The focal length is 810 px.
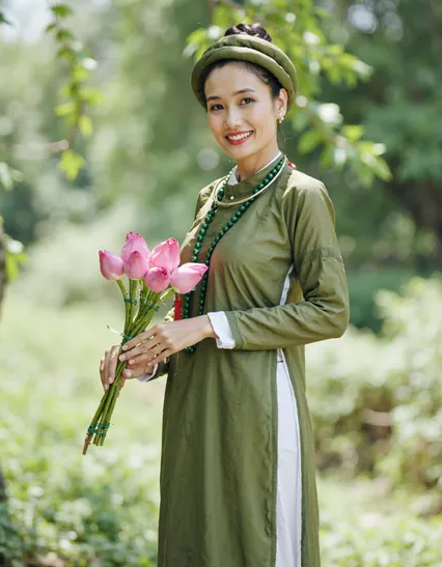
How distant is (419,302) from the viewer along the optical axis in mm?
5919

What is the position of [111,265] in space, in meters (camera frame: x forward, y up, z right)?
(2.04, 0.04, -0.28)

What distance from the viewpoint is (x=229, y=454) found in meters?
2.14

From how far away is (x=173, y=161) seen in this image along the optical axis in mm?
13730

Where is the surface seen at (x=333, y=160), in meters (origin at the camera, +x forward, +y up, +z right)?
(3.96, 0.61, 0.55)

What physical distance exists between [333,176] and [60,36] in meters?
9.31

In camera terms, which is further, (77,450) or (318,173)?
(318,173)

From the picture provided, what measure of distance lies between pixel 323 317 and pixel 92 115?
15.5m

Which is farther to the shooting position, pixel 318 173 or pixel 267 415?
pixel 318 173

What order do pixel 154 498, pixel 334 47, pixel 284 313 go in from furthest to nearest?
pixel 154 498 → pixel 334 47 → pixel 284 313

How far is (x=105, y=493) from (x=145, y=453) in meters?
1.43

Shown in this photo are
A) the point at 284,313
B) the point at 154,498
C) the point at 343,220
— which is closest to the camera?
the point at 284,313

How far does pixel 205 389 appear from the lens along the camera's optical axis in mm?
2178

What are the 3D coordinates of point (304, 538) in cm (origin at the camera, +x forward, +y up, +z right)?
(212, -67, 22)

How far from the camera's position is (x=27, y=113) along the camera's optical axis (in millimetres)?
22740

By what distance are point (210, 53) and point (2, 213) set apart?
22349 mm

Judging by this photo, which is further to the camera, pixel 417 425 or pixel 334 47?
pixel 417 425

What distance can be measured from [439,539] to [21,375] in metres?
5.12

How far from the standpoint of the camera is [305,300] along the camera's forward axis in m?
2.14

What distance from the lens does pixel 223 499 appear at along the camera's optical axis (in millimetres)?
2148

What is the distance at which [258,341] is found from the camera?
208 cm

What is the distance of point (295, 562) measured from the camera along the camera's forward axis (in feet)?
6.99

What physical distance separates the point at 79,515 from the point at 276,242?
232 centimetres
